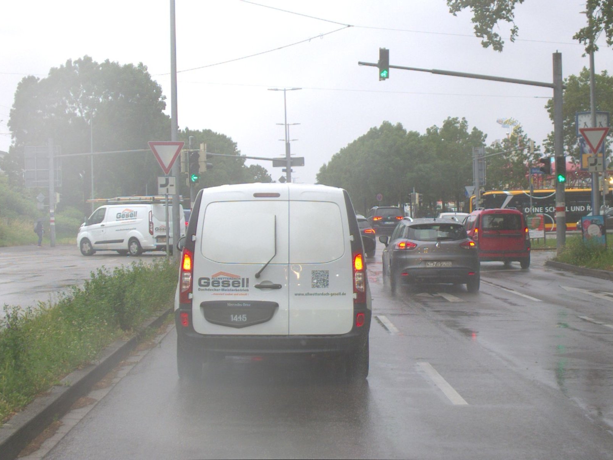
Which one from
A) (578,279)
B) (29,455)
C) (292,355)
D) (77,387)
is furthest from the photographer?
(578,279)

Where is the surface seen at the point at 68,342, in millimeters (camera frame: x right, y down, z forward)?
(-2384, 1114, 13097)

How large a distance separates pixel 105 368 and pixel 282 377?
1.65m

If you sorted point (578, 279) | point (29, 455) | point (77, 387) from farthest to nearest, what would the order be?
point (578, 279), point (77, 387), point (29, 455)

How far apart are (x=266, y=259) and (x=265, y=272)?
0.11 m

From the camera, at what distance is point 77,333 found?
44.8ft

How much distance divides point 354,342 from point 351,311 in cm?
26

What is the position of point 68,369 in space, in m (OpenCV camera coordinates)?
(-2.04, 1.18, 11.20)

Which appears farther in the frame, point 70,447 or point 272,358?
point 272,358

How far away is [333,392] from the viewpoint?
11052 mm

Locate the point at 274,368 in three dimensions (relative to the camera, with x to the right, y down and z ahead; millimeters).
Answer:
(-270, 1153, 11020)

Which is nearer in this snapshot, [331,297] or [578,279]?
[331,297]

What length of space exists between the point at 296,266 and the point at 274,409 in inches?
47.2

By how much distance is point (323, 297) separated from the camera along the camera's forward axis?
437 inches

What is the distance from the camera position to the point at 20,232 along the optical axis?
7876 centimetres

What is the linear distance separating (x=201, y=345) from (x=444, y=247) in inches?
548

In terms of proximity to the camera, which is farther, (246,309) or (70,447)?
(246,309)

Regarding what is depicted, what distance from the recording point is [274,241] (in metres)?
11.1

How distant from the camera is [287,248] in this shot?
11.1 m

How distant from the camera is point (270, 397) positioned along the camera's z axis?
35.8 feet

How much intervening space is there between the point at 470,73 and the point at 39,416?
3044 cm

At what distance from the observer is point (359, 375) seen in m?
11.1

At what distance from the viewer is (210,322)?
1106 centimetres
